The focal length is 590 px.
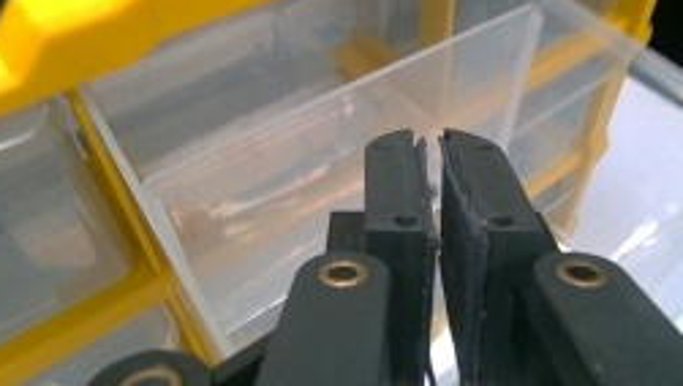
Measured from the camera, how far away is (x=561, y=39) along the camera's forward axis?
0.165m

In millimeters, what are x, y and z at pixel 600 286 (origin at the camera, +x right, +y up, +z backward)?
(30, -11, -68)

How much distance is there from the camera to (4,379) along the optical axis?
182mm

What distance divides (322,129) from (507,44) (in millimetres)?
61

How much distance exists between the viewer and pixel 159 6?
13.3 centimetres

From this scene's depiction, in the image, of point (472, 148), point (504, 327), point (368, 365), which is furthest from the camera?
point (472, 148)

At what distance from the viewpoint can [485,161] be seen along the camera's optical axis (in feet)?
0.317

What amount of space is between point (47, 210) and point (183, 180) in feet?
0.156

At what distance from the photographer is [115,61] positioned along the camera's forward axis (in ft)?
0.431

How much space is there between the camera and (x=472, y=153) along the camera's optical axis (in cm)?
10.1

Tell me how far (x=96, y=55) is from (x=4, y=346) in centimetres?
10.3

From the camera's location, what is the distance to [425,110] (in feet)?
0.543

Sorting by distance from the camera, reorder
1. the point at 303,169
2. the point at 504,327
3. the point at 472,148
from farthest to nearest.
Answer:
the point at 303,169 → the point at 472,148 → the point at 504,327

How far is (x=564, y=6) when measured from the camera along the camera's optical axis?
0.155m

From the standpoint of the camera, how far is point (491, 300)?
0.081 meters

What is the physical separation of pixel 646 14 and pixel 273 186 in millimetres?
223

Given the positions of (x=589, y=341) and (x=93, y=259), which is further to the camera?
(x=93, y=259)

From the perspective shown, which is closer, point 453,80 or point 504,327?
point 504,327

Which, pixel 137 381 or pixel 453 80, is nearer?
pixel 137 381

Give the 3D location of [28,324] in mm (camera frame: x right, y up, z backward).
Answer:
(-93, -39, -183)

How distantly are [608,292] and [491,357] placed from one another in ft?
0.074

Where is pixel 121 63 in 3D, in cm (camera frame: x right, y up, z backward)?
(-4.9, 2.9, -13.3)
